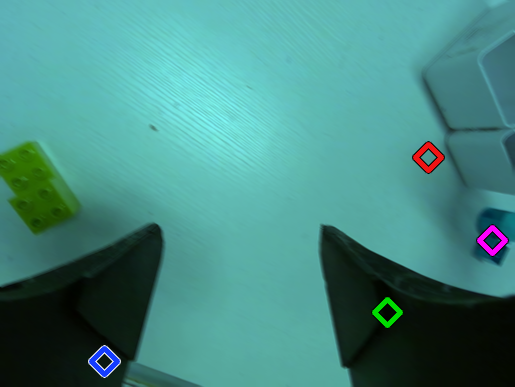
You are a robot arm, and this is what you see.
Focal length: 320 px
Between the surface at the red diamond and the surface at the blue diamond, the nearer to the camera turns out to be the surface at the blue diamond.
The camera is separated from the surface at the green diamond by 7.5 centimetres.
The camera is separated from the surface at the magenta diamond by 45.5 centimetres.
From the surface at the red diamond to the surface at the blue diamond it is 43.0 centimetres.
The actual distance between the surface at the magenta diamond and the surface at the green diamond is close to 49.7 centimetres.
